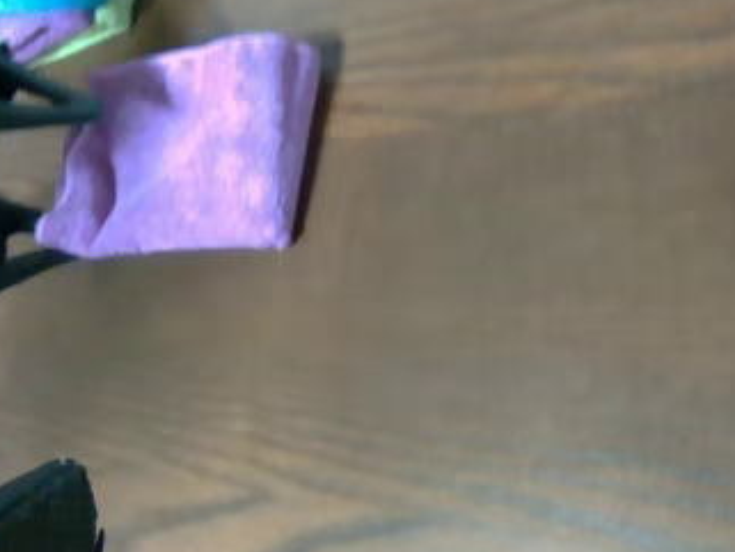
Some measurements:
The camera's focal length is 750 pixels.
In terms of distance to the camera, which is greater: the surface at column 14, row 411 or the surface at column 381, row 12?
the surface at column 14, row 411
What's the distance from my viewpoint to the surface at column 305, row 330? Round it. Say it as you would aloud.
thirty-six centimetres
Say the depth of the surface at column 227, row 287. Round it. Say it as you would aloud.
forty-one centimetres
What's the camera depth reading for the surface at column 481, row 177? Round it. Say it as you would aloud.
thirty-three centimetres
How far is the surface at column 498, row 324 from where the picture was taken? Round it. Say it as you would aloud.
thirty centimetres
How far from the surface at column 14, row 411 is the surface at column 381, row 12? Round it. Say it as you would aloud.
thirty-three centimetres
